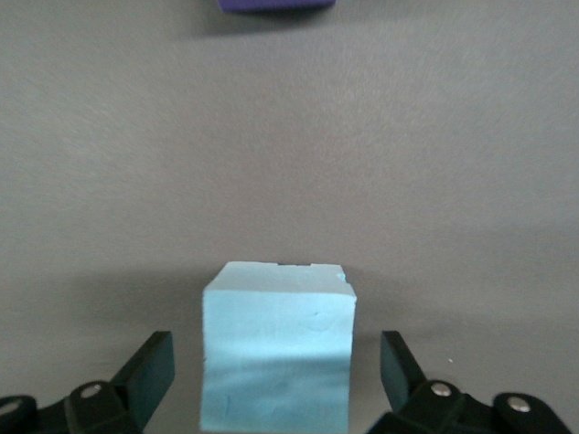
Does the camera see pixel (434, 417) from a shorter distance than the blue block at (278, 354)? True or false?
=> true
